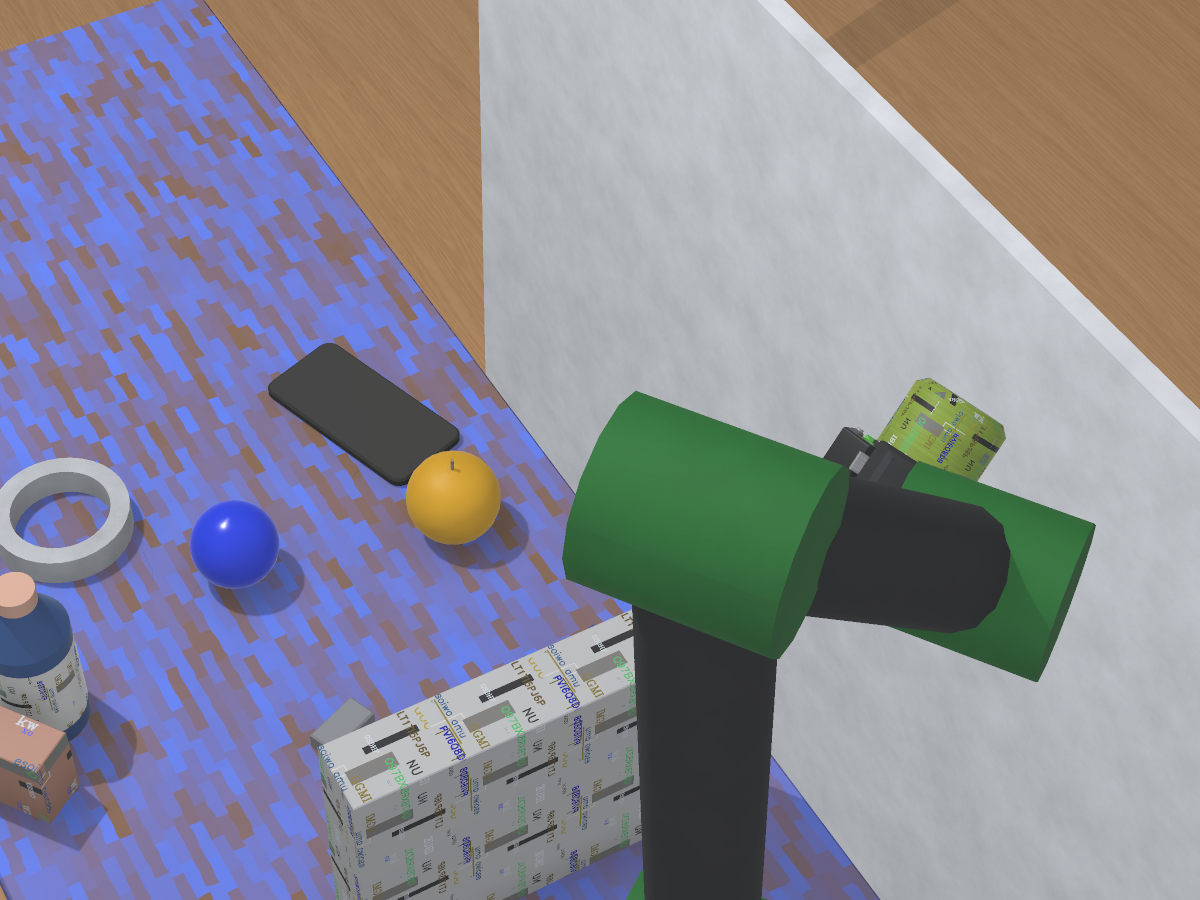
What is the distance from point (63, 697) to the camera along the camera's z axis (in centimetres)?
158.0

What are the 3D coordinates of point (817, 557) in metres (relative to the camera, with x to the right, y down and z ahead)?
(0.089, 0.044, 0.925)

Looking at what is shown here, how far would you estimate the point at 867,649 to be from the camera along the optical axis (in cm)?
216.6

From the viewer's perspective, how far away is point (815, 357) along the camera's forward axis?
6.666 ft

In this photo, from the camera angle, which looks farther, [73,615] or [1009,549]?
[73,615]

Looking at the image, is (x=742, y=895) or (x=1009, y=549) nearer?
(x=1009, y=549)

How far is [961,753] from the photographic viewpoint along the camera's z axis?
207.2cm

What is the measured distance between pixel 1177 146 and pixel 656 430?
2.705m

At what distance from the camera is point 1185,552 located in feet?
5.359

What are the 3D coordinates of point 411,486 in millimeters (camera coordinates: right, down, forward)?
(-143, 28, 1715)

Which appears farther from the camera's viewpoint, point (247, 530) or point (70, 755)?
point (247, 530)

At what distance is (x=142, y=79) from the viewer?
209.9 centimetres

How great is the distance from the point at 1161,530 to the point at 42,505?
851 millimetres

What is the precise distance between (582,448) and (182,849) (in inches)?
45.28

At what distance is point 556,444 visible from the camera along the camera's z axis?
2716mm

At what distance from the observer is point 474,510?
1.701 m

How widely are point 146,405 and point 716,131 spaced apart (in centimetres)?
57.3
